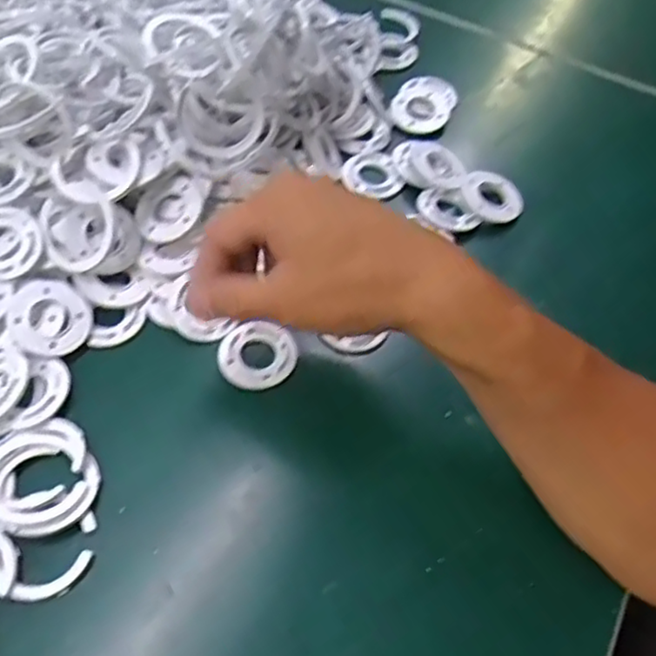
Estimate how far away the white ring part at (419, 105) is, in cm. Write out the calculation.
Opposite edges: (390, 103), (457, 103)
True size ~ 5.2 cm
Size in pixels = 457 - 390 = 67 px
Focal length ~ 660 px
Distance = focal length * true size / size in pixels = 660 * 5.2 / 67 = 51.2 cm
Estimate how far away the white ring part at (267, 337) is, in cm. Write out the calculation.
Opposite edges: (217, 355), (298, 355)
True size ~ 4.7 cm
Size in pixels = 298 - 217 = 81 px
Distance = focal length * true size / size in pixels = 660 * 4.7 / 81 = 38.3 cm
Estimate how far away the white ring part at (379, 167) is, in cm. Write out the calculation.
Opposite edges: (342, 180), (404, 181)
True size ~ 4.5 cm
Size in pixels = sqrt((404 - 342)**2 + (181 - 180)**2) = 62 px
Distance = focal length * true size / size in pixels = 660 * 4.5 / 62 = 47.9 cm
